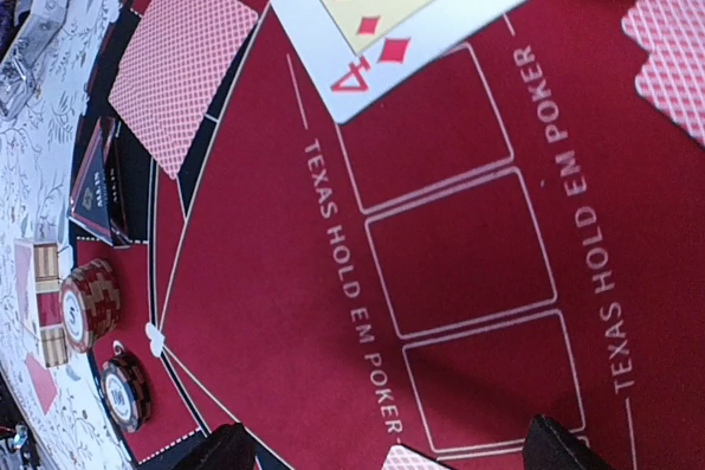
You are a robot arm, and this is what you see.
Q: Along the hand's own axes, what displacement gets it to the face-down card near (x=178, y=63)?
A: 0.09 metres left, then 0.09 metres up, then 0.11 metres forward
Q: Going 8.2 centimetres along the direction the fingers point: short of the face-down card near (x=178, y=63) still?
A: Yes
